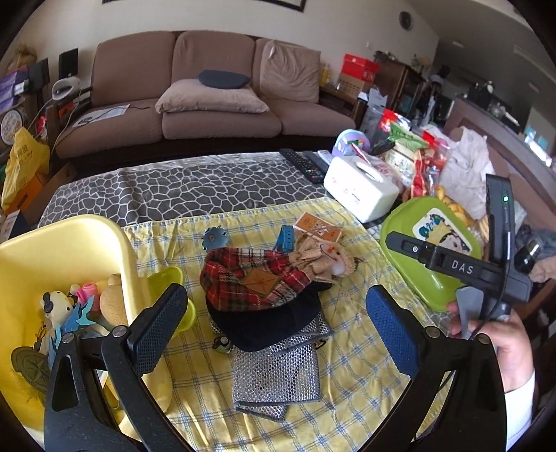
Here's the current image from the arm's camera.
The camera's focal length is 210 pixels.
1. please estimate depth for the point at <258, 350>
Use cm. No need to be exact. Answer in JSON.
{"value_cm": 23}
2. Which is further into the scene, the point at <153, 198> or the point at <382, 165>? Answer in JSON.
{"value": "point at <382, 165>"}
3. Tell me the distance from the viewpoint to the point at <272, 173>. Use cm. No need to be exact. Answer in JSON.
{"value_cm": 57}
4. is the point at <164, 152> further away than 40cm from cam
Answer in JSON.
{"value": true}
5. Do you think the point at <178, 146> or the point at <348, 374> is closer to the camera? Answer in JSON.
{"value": "point at <348, 374>"}
